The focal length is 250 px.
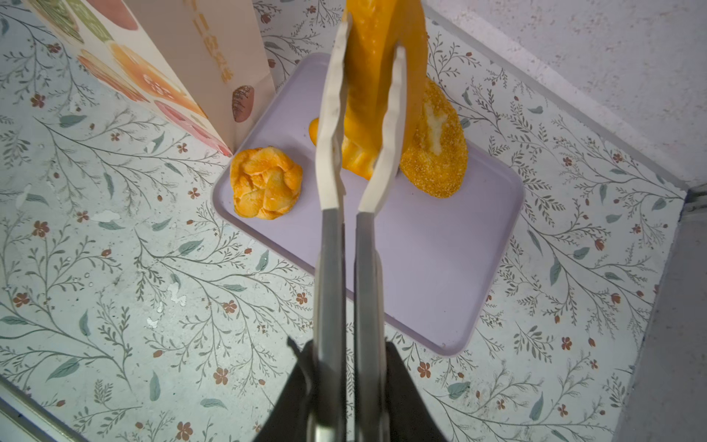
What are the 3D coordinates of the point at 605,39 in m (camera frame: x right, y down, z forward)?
(0.370, -0.239, 0.358)

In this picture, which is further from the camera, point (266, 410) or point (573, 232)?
point (573, 232)

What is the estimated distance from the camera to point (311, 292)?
1.058 ft

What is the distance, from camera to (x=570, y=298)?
1.169 ft

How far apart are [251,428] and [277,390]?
0.153ft

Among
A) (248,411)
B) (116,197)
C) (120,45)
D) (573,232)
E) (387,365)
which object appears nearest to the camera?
(387,365)

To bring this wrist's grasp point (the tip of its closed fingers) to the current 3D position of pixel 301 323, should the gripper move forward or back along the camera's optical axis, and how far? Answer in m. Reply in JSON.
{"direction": "forward", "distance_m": 0.220}

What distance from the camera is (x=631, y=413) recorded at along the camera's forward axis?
33.8cm

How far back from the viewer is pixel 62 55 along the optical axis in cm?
34.2

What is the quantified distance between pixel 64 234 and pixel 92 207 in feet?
0.135

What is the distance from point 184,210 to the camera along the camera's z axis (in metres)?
0.324

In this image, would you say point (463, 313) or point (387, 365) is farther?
point (463, 313)

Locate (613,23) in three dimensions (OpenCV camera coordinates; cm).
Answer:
(36.3, -24.9, 34.1)

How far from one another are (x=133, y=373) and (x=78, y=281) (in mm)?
124

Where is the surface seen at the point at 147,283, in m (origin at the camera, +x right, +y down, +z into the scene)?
(-0.251, 0.079, 0.304)

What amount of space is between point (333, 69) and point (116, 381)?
395mm

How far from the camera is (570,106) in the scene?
0.431 m

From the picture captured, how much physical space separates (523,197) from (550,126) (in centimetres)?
14.4

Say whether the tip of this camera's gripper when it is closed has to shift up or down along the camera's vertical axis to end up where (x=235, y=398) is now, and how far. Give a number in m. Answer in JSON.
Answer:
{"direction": "down", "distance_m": 0.153}

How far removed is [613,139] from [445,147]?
345 mm

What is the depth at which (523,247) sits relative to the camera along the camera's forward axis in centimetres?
36.3

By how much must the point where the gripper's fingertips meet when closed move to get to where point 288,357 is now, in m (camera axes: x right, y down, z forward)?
(-0.077, 0.115, 0.212)

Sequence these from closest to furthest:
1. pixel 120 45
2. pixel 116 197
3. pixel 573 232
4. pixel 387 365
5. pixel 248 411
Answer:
pixel 387 365, pixel 120 45, pixel 248 411, pixel 116 197, pixel 573 232

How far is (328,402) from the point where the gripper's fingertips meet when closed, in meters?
0.028

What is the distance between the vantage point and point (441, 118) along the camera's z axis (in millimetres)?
308

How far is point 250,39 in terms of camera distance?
0.259 m
